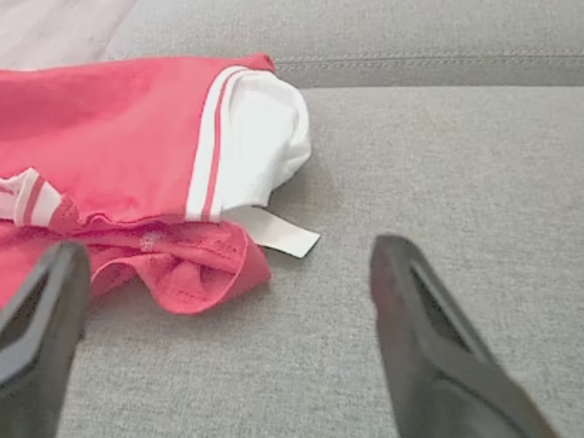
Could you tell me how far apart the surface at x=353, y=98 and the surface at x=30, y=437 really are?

About 39 cm.

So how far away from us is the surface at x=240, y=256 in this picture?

I'd say 27 cm.

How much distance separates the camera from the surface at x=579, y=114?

The surface at x=579, y=114 sits about 42 cm away.

